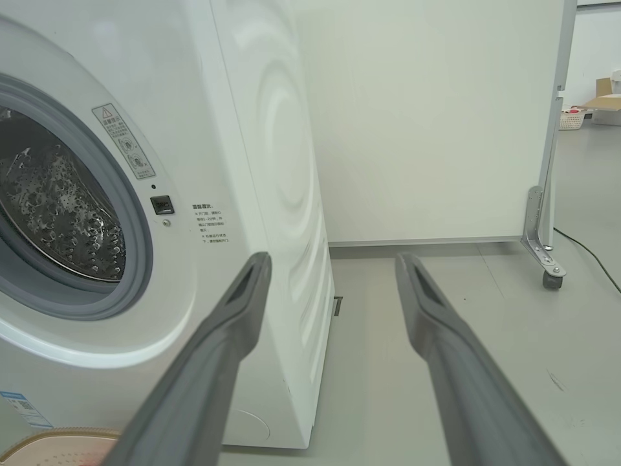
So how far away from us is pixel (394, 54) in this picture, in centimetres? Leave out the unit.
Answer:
73.9
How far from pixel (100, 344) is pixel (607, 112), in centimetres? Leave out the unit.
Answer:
320.6
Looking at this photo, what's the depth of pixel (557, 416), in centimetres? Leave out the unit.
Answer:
51.5
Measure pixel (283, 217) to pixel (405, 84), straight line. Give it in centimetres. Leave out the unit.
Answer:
54.5
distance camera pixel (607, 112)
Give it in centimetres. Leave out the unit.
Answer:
219.3
